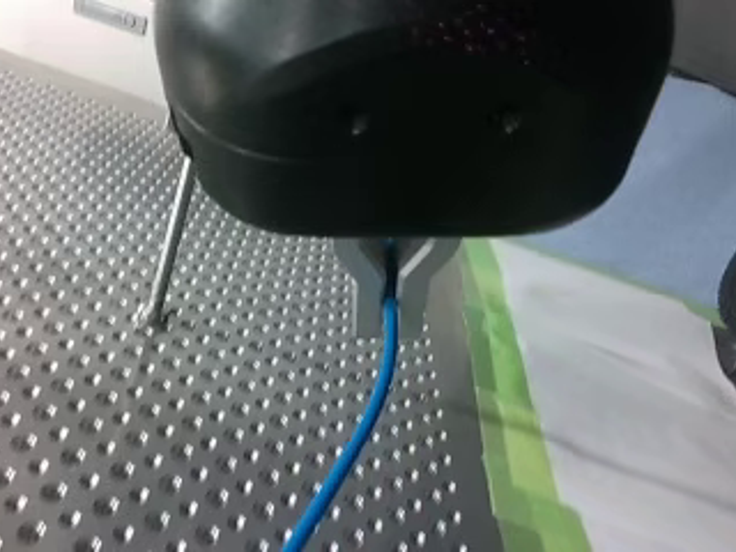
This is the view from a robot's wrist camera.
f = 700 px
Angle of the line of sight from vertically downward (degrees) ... 67
